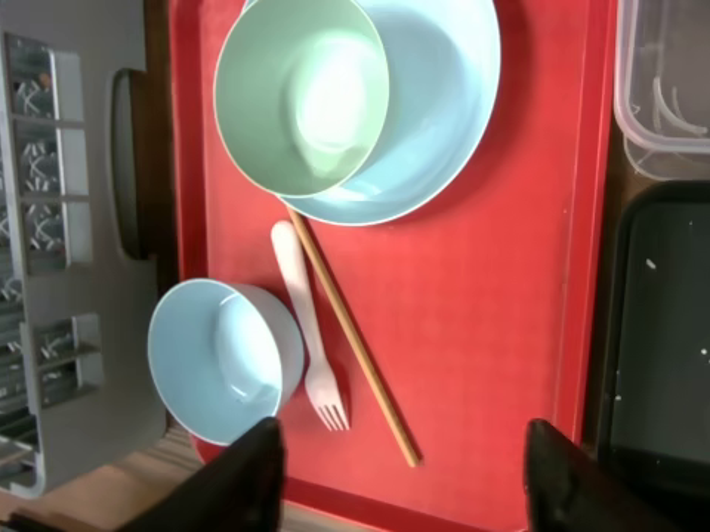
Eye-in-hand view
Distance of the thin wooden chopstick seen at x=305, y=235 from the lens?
33.4 cm
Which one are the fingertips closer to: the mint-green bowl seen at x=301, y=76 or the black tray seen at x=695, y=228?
The black tray
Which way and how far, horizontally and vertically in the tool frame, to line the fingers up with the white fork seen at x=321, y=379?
Left 6.0 cm; down 14.5 cm
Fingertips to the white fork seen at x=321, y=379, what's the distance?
25.8 cm
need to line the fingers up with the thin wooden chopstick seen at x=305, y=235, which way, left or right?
Left
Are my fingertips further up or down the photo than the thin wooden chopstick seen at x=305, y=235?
Down
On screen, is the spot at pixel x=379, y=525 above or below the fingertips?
Below
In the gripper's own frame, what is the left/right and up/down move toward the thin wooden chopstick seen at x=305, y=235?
Left 7.0 cm; down 4.9 cm
